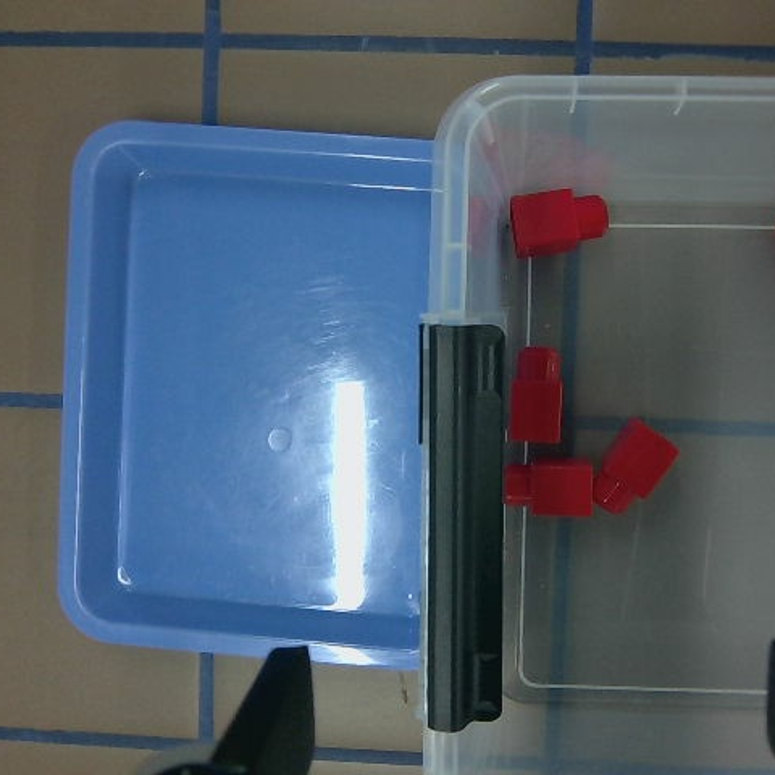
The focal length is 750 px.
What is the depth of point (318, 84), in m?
0.473
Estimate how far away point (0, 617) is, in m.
0.509
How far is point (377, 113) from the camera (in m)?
0.473
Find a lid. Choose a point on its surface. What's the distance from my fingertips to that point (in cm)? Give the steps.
Where the fingertips would meet: at (535, 659), depth ≈ 16.0 cm
Lid: at (249, 267), depth ≈ 48.1 cm
Ahead = object depth − fingertip depth = 48.1 − 16.0 = 32.1 cm
Right of the fingertips ≈ -15.9 cm
Down from the fingertips ≈ -13.7 cm
Total distance = √(ahead² + right² + down²) = √(32.1² + (-15.9)² + (-13.7)²) = 38.4 cm
